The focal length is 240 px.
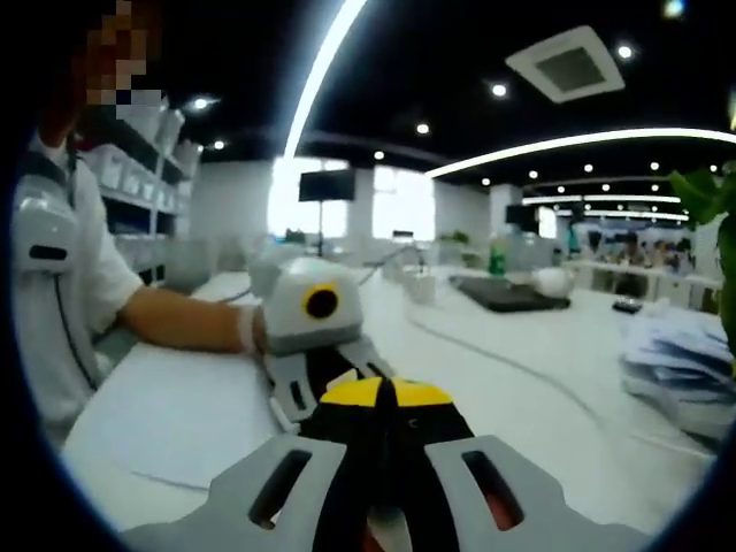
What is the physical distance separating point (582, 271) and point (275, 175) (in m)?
4.905

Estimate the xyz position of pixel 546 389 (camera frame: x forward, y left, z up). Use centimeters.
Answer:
(19.0, -17.3, -12.7)

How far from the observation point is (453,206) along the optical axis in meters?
5.442

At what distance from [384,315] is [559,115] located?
150.50 inches

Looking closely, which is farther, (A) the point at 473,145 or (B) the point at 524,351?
(A) the point at 473,145

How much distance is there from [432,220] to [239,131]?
428.4 centimetres

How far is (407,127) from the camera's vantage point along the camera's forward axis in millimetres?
3618

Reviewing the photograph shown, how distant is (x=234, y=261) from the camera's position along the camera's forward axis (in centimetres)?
297.6

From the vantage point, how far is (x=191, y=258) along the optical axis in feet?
6.358

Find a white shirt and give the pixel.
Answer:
(70, 288)

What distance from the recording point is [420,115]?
3.218 metres

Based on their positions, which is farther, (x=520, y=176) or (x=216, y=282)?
(x=520, y=176)

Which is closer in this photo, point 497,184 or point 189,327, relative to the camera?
point 189,327

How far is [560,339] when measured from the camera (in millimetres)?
307

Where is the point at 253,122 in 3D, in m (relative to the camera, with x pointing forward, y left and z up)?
(2.982, 2.032, 2.310)

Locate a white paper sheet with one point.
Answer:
(173,424)

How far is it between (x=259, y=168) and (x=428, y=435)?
4.902 m

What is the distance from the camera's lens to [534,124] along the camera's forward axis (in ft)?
9.053

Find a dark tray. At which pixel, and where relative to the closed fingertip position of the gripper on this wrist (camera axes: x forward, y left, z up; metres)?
[506, 294], offset (0.401, -0.286, -0.009)

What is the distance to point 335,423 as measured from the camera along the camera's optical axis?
2.61 inches
